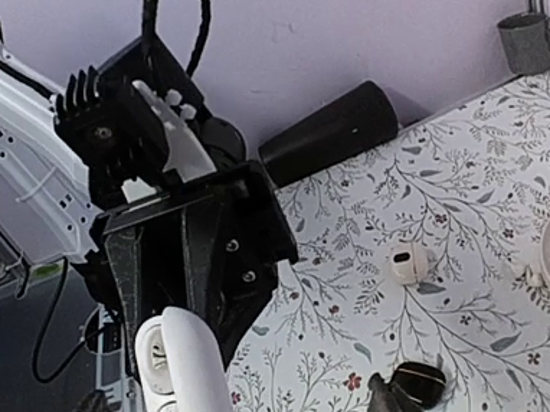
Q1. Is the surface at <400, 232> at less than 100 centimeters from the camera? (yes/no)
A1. yes

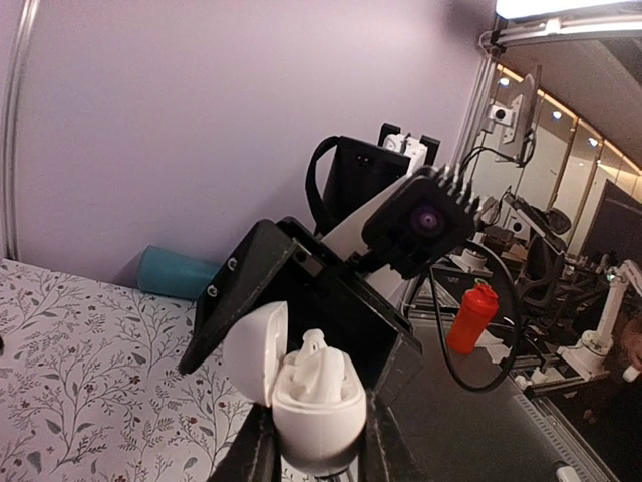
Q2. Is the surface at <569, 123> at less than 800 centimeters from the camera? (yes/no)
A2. yes

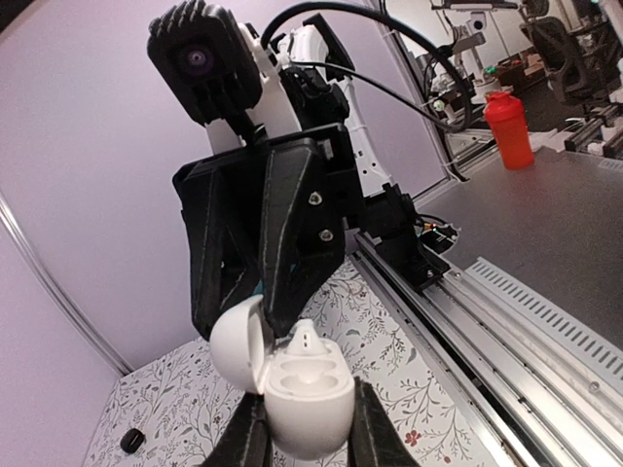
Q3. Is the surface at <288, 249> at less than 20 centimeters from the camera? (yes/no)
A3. yes

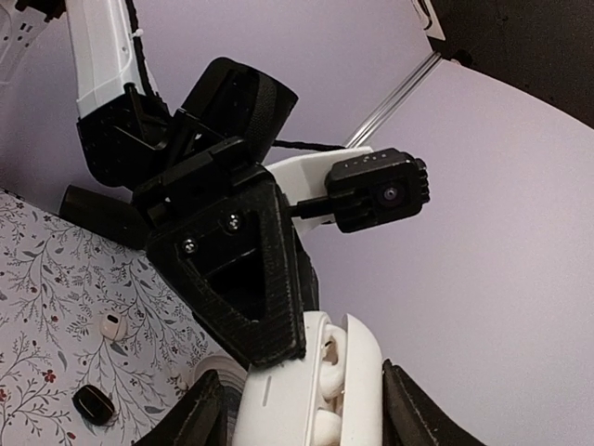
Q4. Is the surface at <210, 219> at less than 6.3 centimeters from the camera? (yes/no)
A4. no

